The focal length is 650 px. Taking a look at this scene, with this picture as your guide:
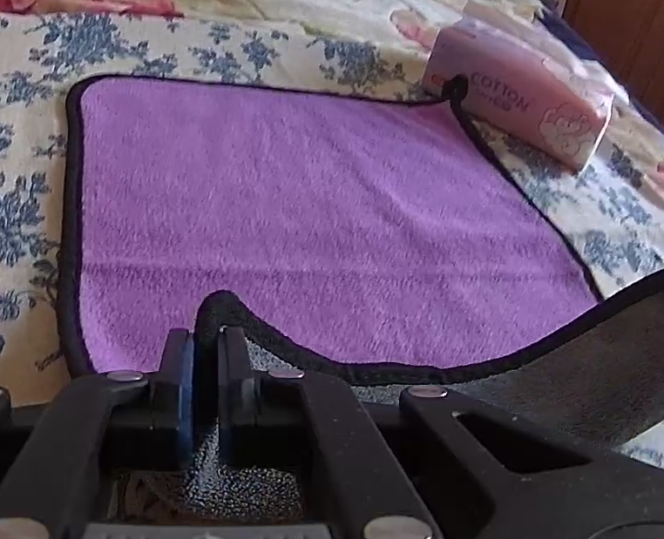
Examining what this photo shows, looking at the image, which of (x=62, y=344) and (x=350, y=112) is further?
(x=350, y=112)

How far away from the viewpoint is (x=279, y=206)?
0.33 meters

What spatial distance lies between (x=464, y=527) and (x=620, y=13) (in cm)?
164.1

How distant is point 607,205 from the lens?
1.547 ft

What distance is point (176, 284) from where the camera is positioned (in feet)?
0.88

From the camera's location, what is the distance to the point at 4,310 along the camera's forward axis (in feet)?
0.76

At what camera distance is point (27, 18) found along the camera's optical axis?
0.42 metres

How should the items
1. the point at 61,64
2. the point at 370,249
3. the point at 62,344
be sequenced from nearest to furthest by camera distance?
the point at 62,344 → the point at 370,249 → the point at 61,64

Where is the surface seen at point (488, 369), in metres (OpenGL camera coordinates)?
(0.061, -0.039, -0.245)

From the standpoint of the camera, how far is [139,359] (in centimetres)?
23.1

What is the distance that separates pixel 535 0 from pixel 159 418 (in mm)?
1057

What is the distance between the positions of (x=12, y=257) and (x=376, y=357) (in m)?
0.16

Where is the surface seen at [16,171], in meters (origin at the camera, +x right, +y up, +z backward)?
(-0.158, 0.047, -0.296)

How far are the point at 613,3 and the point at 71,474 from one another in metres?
1.69

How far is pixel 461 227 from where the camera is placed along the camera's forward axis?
1.207 feet

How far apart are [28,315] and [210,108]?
0.672ft

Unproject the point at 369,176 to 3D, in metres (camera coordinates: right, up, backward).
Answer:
(0.022, 0.055, -0.383)

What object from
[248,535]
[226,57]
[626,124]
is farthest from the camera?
[626,124]

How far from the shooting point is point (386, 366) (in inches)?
10.29

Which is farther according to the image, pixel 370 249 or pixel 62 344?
pixel 370 249

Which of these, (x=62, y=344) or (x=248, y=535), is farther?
(x=62, y=344)

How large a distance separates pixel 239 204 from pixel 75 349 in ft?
0.42

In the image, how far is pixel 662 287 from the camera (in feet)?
0.84
